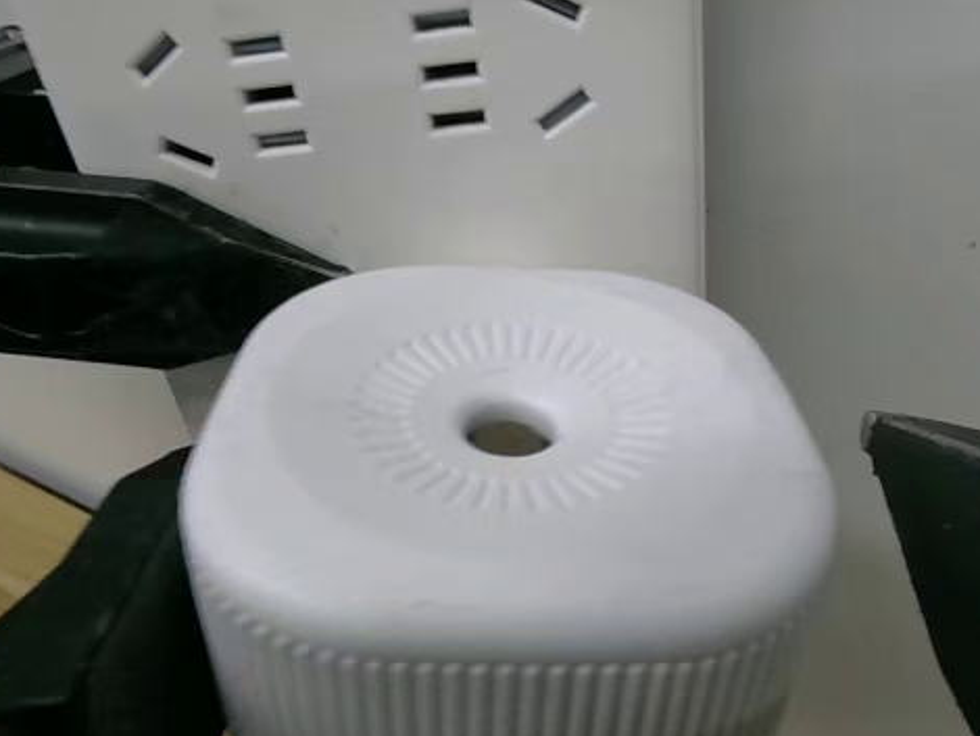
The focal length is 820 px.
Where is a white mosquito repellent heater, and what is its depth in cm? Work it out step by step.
Pixel: (509, 528)
Opposite edges: (188, 565), (828, 565)
Apparent size = 828 - 188 = 640 px
True size: about 5.1 cm
Distance = focal length * true size / apparent size = 820 * 5.1 / 640 = 6.5 cm
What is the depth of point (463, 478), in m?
0.067
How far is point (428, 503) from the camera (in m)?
0.064
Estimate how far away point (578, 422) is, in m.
0.074
